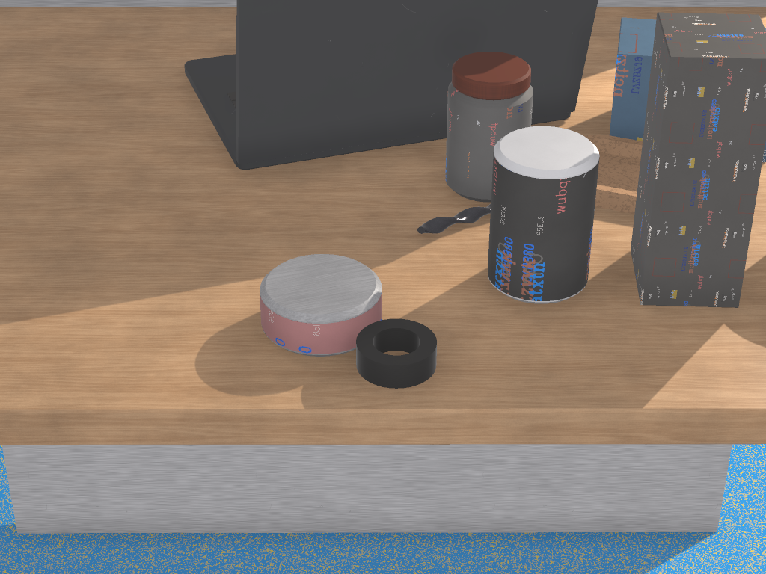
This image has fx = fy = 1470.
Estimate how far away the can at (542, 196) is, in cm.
105.5
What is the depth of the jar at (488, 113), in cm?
116.6
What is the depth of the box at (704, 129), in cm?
103.5
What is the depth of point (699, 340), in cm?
102.7
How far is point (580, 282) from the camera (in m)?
1.06
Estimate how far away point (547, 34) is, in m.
1.23
